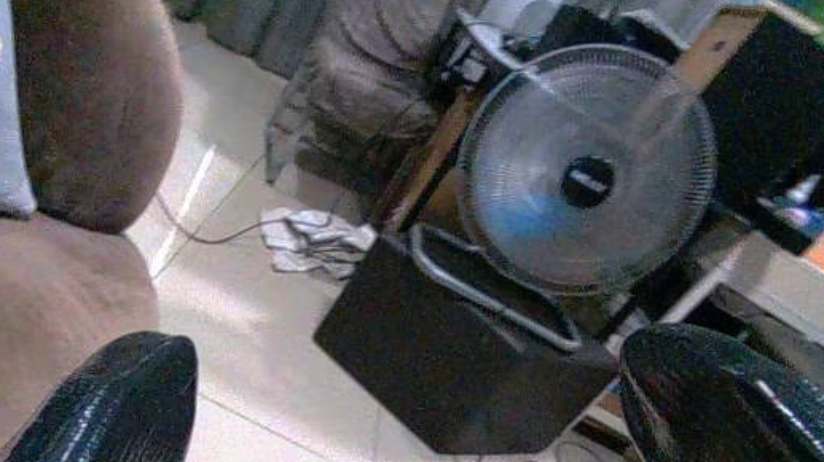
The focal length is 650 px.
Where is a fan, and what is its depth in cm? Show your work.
Location: (587, 160)
Endpoints: (468, 127), (681, 243)
Apparent size = √((681 − 468)² + (243 − 127)²) = 243 px
Real size ≈ 46.8 cm
Distance = focal length × real size ÷ apparent size = 650 × 46.8 ÷ 243 = 125.2 cm
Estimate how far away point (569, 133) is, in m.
1.183
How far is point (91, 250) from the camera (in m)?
0.734
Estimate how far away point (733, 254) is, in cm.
144.3
